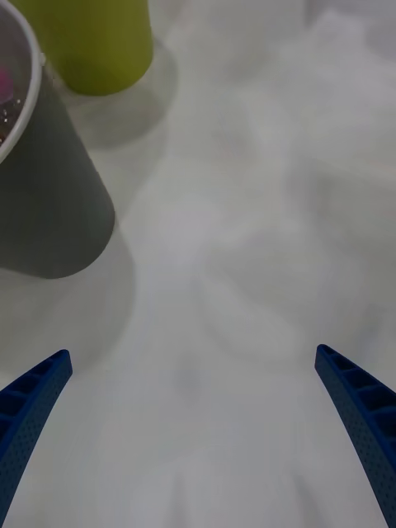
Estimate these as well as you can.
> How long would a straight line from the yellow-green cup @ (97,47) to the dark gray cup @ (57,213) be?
263mm
